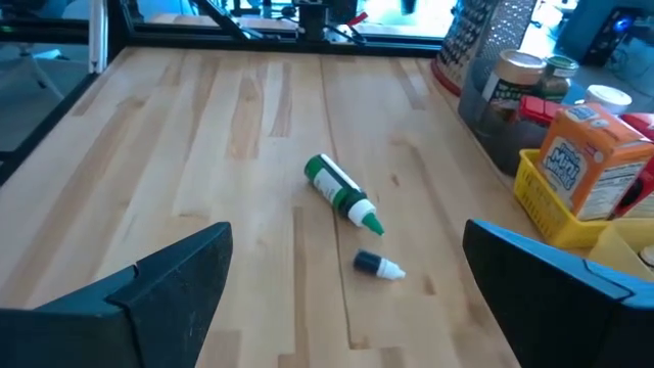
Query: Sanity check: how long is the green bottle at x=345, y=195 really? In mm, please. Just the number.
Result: 118
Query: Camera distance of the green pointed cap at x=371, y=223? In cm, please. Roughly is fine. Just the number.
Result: 34
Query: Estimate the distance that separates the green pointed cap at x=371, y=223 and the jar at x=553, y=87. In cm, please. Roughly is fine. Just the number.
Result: 34
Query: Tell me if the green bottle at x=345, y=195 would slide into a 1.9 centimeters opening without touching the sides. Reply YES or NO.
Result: NO
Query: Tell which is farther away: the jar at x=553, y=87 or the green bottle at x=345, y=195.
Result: jar
